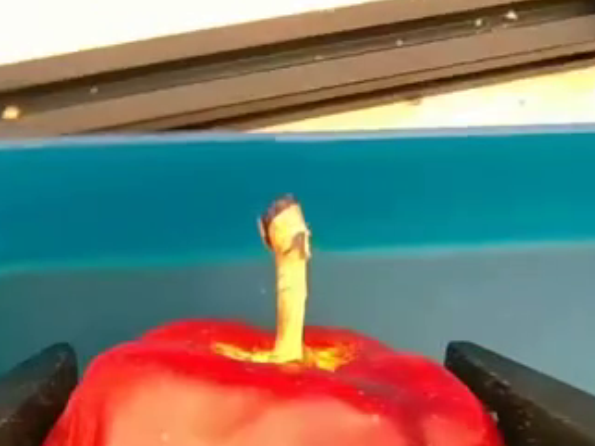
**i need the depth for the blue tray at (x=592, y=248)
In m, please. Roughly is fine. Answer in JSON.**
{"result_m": 0.17}

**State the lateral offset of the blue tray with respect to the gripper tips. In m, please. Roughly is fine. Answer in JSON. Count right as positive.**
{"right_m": 0.10}

